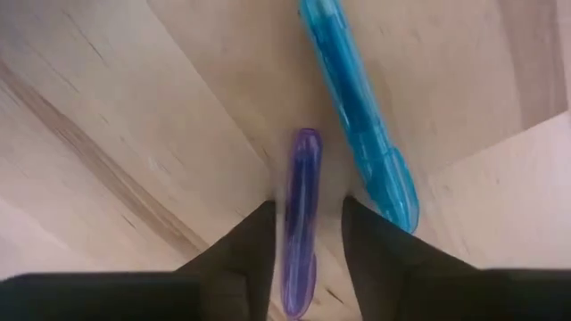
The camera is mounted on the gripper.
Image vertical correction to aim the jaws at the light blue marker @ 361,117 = Up
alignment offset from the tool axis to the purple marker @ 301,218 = 4 mm to the left / 1 mm down
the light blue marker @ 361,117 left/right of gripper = Right
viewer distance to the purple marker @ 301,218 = 106 mm
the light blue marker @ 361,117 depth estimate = 88 mm
